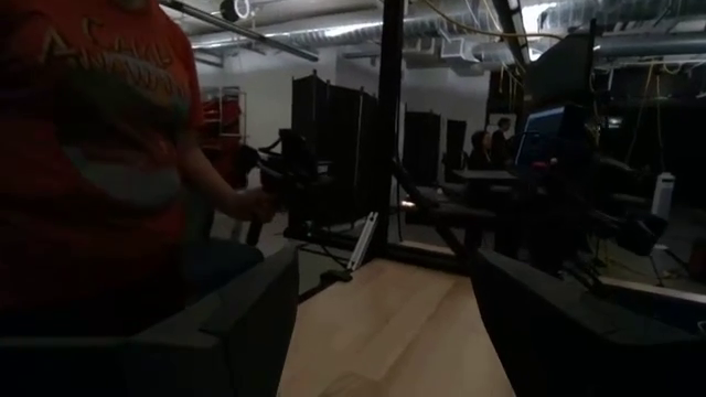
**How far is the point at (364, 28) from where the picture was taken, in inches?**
182.7 in

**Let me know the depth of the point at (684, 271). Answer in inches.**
123.2 in

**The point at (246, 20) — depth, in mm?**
4779 mm

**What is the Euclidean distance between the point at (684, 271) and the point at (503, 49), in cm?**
328.2 cm

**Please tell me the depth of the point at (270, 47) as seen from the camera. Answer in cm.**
532.8 cm

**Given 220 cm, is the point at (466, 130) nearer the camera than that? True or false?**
false

